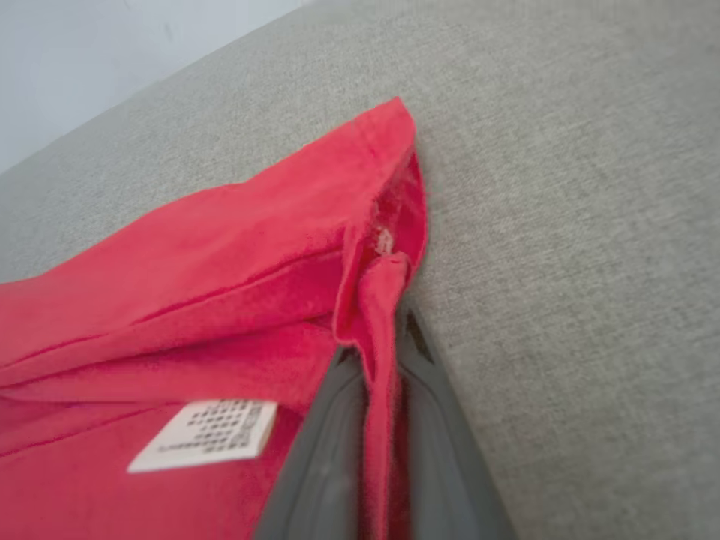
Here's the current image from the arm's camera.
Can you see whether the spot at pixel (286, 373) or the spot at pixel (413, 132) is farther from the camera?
The spot at pixel (413, 132).

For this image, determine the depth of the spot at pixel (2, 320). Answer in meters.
0.155 m.

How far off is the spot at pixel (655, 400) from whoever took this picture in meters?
0.069 m.

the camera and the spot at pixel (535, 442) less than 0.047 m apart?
No.

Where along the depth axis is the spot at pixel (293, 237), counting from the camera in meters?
0.115 m.

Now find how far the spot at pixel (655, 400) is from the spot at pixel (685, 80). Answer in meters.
0.105 m.

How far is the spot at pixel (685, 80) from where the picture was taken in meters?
0.108 m.

